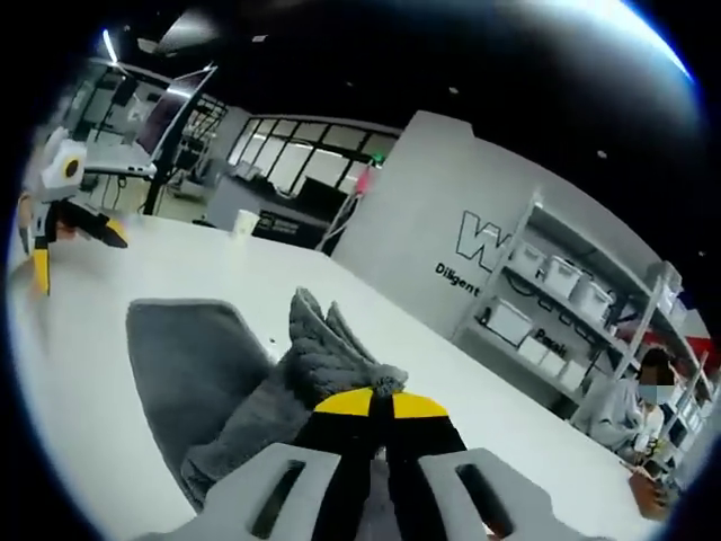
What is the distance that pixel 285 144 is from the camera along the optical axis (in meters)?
4.34

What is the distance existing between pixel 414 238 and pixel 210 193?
4.08 m

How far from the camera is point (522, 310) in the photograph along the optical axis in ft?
6.81

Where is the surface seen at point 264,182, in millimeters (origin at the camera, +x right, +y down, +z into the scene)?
(-1255, -1135, 2352)

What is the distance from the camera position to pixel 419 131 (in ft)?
7.96

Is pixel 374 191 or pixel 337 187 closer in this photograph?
pixel 374 191

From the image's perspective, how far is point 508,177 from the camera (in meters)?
2.16

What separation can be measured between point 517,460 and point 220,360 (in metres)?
0.51

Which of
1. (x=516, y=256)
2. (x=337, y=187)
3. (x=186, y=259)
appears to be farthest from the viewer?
(x=337, y=187)

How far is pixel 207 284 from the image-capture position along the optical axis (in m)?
0.34

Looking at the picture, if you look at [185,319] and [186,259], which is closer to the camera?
[185,319]

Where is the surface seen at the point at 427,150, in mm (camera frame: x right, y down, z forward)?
(619, -1516, 2420)

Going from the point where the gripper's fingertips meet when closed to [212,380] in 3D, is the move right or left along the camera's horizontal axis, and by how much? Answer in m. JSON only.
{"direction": "left", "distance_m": 0.176}

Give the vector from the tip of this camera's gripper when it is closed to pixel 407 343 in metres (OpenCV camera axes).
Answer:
(0.074, 0.104, 0.468)

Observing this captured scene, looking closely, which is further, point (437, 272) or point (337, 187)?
point (337, 187)

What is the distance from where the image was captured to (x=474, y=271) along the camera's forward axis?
231.0 centimetres

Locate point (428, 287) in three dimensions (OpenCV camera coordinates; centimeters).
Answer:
(58.9, 7.2, 253.1)

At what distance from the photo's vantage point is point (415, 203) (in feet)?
8.27

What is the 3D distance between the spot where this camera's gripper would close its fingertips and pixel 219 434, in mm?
166

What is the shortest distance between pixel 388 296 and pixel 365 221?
0.91 meters

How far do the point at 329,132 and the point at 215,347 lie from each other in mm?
4660

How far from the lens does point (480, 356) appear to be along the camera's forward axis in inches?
85.05

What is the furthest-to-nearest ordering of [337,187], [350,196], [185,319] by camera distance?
[337,187]
[350,196]
[185,319]

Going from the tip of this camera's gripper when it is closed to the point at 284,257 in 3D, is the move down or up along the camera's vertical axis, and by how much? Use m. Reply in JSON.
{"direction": "up", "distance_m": 0.130}

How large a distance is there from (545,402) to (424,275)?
2001mm

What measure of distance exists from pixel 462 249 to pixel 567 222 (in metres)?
1.16

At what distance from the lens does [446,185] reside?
2.41m
